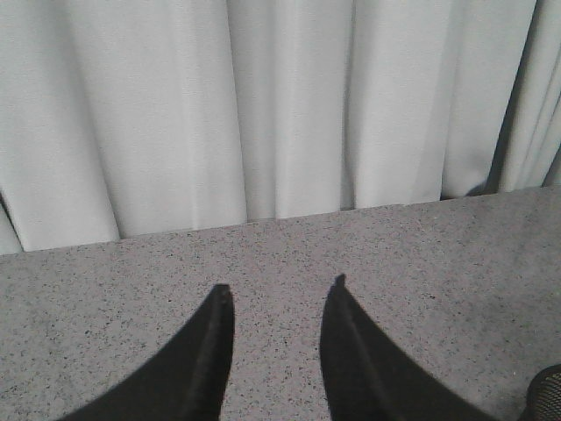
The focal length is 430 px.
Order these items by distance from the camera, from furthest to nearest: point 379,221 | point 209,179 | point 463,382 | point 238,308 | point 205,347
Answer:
point 379,221 → point 209,179 → point 238,308 → point 463,382 → point 205,347

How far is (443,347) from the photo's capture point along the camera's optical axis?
0.419m

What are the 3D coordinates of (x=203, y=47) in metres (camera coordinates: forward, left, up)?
(0.420, 0.075, 0.140)

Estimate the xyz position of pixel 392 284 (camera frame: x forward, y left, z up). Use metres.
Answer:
(0.484, -0.124, -0.102)

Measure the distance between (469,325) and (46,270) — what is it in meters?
0.454

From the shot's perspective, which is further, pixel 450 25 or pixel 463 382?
pixel 450 25

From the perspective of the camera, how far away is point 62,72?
421 millimetres

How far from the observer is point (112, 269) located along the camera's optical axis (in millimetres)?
486

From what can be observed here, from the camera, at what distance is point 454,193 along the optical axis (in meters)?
0.672

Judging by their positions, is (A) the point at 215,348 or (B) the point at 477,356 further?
(B) the point at 477,356

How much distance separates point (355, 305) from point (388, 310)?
1.242 ft

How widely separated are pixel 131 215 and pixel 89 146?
0.112m

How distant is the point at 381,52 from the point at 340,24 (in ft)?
0.193

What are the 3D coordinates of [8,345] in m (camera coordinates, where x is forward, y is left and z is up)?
(0.403, 0.252, -0.140)

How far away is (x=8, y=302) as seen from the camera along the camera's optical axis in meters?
0.444

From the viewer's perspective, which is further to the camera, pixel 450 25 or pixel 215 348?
pixel 450 25

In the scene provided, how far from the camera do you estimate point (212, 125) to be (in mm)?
466

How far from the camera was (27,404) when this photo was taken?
0.357 metres

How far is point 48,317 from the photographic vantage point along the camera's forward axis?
1.411 feet

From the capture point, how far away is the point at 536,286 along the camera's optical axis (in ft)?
1.607

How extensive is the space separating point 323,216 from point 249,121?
0.543 ft

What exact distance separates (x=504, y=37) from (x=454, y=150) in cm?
16.1

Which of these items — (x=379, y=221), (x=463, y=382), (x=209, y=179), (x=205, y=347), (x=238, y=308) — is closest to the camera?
(x=205, y=347)
